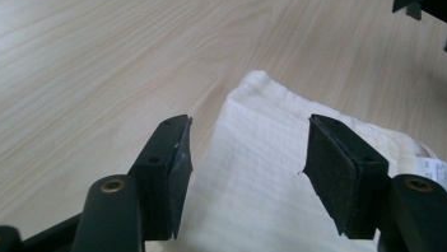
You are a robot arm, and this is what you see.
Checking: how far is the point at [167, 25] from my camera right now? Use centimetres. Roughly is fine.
The depth is 24 cm.
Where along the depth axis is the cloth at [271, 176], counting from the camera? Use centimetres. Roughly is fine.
The camera is 17 cm from the cloth at [271, 176].
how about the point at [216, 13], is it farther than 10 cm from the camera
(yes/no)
Yes
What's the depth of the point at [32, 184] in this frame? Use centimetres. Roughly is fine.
About 15 cm.
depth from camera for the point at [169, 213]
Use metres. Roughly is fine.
The depth is 0.07 m.
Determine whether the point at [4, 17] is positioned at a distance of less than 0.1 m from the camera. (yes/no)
No
